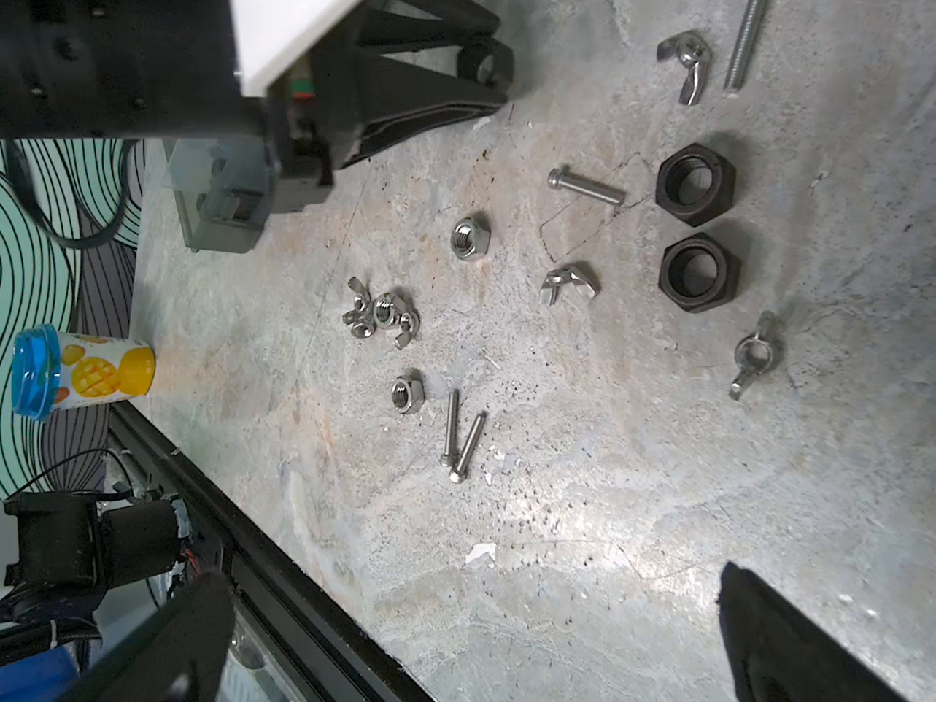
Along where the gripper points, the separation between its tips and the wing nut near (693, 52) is 142 millimeters.
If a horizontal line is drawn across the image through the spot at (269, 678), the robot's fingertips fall above it.
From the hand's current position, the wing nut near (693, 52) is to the right.
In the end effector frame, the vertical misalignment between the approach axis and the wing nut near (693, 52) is 89 millimeters up.
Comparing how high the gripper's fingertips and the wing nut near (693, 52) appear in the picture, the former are lower.
